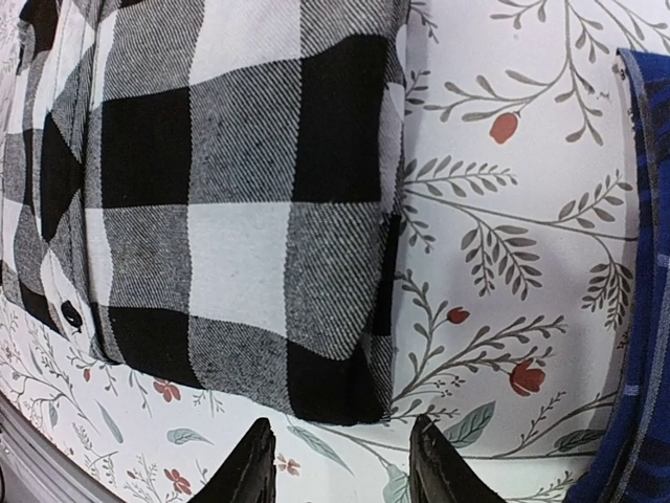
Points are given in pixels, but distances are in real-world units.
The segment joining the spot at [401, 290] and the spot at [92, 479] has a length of 28 centimeters.
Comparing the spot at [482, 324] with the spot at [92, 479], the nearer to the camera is the spot at [482, 324].
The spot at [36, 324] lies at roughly 20 centimeters from the camera.
